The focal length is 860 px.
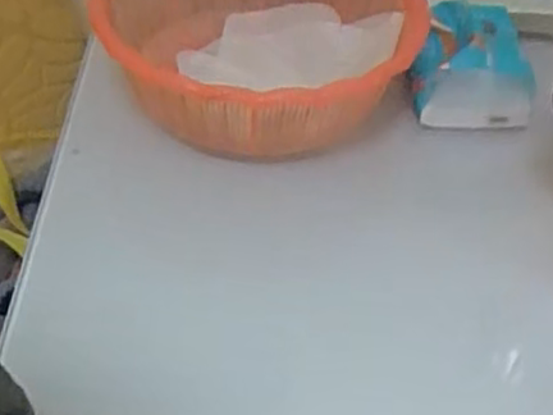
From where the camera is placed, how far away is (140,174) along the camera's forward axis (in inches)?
25.09

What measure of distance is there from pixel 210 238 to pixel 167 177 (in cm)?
6.1

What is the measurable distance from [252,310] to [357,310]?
0.085m

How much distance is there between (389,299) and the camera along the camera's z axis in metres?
0.697

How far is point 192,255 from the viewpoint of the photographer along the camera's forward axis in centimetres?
66.4

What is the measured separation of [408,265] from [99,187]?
0.822 feet

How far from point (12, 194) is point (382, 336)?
0.355m

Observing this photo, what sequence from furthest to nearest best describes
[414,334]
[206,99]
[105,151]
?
[414,334] → [105,151] → [206,99]

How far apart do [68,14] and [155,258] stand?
317 mm

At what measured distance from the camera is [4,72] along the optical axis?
81.1 cm

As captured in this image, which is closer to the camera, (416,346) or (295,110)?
(295,110)

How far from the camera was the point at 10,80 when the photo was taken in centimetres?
81.4

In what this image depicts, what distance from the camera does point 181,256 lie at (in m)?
0.664

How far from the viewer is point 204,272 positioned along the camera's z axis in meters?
0.672

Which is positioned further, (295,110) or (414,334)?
(414,334)

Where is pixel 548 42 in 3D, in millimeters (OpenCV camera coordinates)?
(245, -148, 763)

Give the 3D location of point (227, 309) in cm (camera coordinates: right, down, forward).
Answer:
(-3.9, 8.1, 68.9)

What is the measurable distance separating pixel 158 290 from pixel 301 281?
0.115 m

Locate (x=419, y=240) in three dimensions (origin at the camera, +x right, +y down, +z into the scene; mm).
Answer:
(113, 26, 682)

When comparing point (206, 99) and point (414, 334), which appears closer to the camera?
point (206, 99)

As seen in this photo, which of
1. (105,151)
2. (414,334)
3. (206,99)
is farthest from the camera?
(414,334)

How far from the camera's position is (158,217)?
2.135 ft

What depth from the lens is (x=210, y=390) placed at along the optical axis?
712mm
